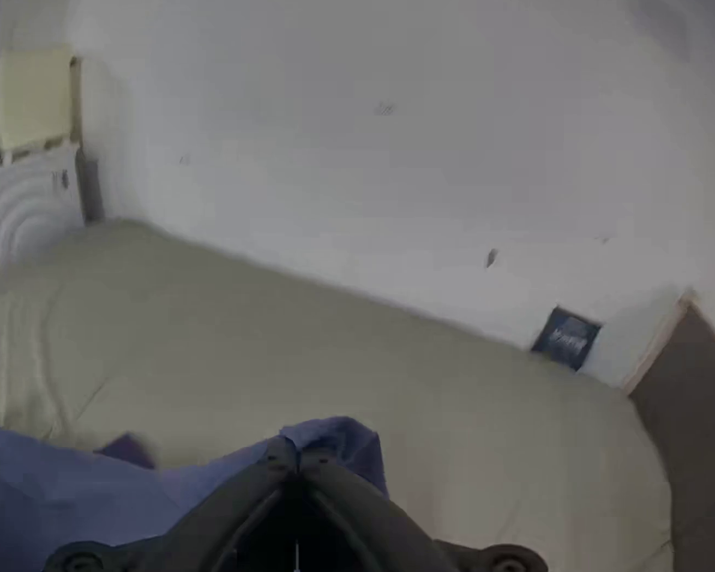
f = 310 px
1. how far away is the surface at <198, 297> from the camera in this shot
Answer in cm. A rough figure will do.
68 cm, roughly.
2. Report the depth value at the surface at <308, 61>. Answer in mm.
It's roughly 653 mm from the lens.
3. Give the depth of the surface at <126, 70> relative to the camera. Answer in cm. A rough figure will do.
Close to 76 cm.
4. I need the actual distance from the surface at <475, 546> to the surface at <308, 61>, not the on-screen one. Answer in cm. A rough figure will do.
Somewhere around 102 cm.
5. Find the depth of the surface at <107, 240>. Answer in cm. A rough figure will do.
It's roughly 85 cm from the lens.
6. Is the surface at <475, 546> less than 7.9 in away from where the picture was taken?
no
